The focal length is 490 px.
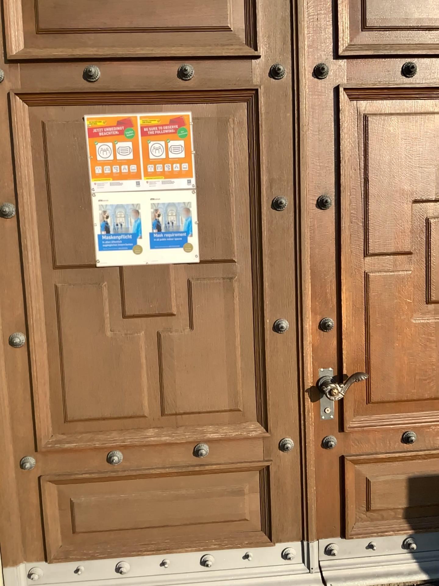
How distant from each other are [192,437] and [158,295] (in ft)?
2.07

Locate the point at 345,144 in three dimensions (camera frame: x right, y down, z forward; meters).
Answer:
(0.53, -0.59, 2.03)

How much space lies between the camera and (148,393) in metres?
2.09

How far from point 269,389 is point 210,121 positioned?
1147 millimetres

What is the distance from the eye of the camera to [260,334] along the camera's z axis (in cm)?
209

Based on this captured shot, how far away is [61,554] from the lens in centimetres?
213

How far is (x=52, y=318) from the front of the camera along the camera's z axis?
2.02 metres

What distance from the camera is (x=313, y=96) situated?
1.99 m

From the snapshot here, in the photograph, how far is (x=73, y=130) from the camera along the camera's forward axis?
1.94m

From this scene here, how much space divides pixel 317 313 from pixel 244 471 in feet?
2.50

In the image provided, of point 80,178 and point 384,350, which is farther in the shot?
point 384,350

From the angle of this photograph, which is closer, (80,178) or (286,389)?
(80,178)

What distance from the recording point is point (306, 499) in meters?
2.17

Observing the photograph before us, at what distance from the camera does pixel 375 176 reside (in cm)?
206

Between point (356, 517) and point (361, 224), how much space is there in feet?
4.29

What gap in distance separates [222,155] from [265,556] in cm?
175

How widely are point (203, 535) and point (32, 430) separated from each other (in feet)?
2.89

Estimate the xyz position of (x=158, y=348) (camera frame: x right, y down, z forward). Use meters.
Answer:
(-0.26, 0.26, 2.08)

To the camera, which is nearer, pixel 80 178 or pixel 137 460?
pixel 80 178

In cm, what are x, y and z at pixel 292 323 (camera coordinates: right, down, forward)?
(31, 15, 207)

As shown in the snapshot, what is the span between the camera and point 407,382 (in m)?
2.15
